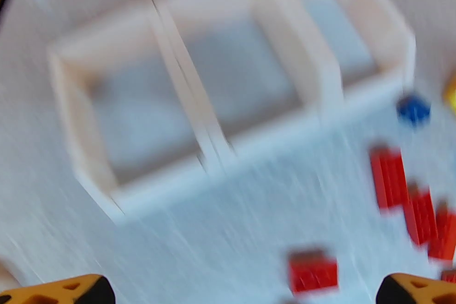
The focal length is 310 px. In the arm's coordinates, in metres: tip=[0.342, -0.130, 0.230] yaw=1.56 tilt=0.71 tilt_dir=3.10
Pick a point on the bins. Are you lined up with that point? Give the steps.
Bins: at (262, 136)
Going straight down, the gripper lands at: (217, 233)
Error right in the picture ~ 0.041 m
Error up in the picture ~ 0.090 m
Picture right, in the arm's axes = (cos(yaw), sin(yaw)) = (cos(1.56), sin(1.56)) = (0.011, 1.000)
Picture up, in the arm's axes = (-sin(yaw), cos(yaw)) = (-1.000, 0.011)
Move = error right * picture right + error up * picture up = 0.041 * (0.011, 1.000) + 0.090 * (-1.000, 0.011) = (-0.090, 0.042) m
Goal = tip + move = (0.342, -0.130) + (-0.090, 0.042) = (0.252, -0.088) m
Distance to move = sqrt((-0.090)**2 + 0.042**2) = 0.099 m
Lined up (within 0.02 m)? 0.099 >= 0.02, so no
